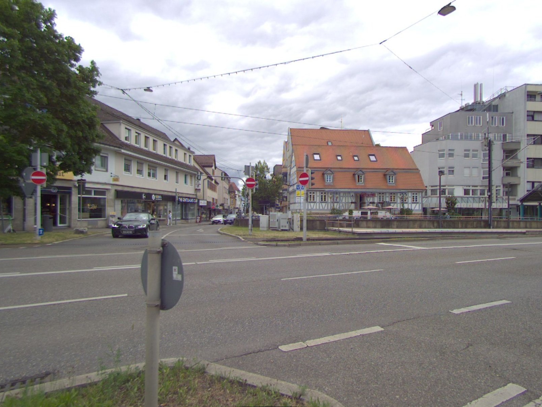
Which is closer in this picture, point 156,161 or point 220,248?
point 220,248

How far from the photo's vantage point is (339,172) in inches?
1899

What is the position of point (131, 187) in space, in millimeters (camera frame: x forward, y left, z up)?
(32684, 13586, 1501)

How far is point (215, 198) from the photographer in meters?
73.2

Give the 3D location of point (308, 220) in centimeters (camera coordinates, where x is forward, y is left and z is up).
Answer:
(2465, -276, -122)

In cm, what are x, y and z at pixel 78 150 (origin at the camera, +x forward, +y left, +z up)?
(1865, 1075, 282)

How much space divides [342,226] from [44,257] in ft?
56.3

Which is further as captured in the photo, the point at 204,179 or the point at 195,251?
the point at 204,179

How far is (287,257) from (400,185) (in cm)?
4170

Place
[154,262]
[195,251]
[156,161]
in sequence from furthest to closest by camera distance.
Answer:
[156,161], [195,251], [154,262]

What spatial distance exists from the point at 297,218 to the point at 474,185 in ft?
152

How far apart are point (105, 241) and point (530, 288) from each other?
48.3ft

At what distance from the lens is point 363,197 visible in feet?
155

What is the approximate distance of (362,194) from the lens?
4732cm

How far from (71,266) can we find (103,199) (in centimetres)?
2259

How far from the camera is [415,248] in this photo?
12.6 m

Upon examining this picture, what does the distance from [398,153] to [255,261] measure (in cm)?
4824

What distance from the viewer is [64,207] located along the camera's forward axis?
25989mm

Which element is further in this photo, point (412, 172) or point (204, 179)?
point (204, 179)

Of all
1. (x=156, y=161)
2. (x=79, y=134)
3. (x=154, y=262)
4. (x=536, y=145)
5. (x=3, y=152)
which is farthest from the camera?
(x=536, y=145)

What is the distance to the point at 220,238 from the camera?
16553mm

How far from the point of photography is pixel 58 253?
10.6 metres

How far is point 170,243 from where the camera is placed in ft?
45.7
